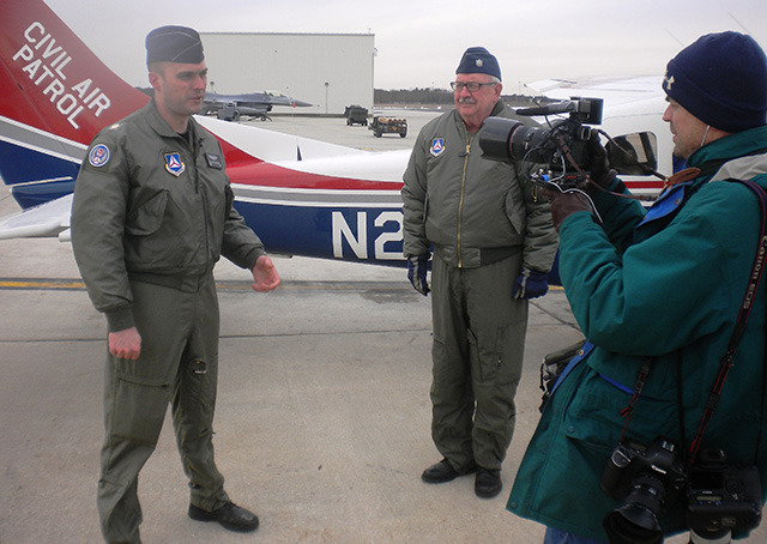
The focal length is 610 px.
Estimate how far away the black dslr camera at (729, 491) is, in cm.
125.5
